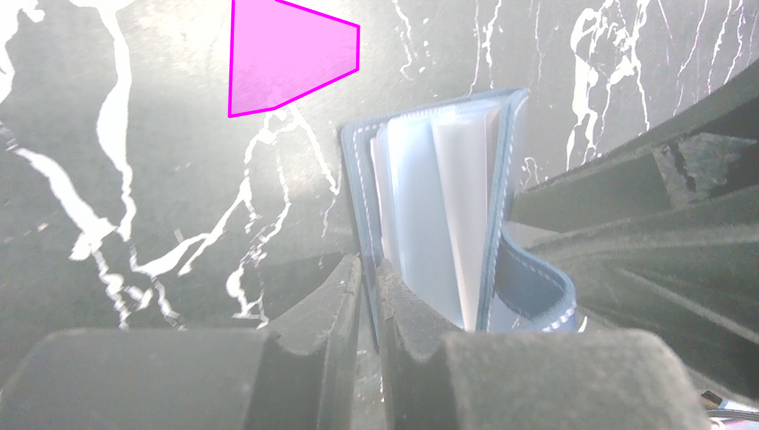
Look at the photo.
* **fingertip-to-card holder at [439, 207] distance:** 3.6 cm
